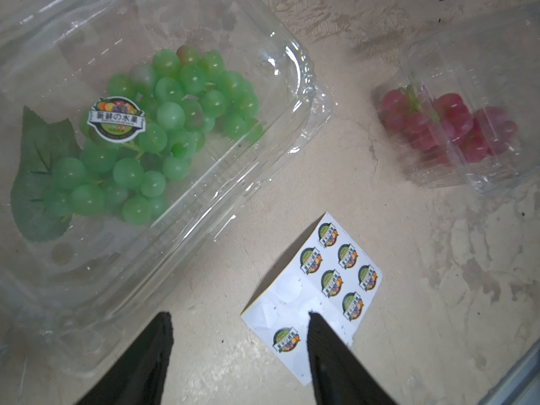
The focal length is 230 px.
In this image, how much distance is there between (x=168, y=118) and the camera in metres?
0.136

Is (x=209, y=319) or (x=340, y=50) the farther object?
(x=340, y=50)

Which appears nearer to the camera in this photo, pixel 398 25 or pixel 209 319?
pixel 209 319

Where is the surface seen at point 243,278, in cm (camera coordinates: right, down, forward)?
(-2.4, 5.9, 18.8)

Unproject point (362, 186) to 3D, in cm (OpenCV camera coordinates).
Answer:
(8.7, -1.5, 23.3)

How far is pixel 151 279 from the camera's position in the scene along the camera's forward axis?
167mm

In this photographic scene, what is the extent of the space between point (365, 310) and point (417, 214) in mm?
106

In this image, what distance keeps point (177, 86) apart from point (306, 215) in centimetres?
14.4

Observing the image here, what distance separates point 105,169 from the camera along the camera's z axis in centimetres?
12.7

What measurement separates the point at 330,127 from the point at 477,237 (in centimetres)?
18.6

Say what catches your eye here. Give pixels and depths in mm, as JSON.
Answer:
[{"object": "round fruit label", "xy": [116, 119], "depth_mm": 97}]

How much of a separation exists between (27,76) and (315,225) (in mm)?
269

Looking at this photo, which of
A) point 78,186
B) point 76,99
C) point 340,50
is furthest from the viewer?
point 340,50

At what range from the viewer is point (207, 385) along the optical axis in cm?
17.0

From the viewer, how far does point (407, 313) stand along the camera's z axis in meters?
0.229

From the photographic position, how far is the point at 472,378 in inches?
9.39

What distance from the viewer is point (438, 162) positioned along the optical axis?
221mm

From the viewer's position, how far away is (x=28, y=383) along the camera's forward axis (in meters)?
0.137
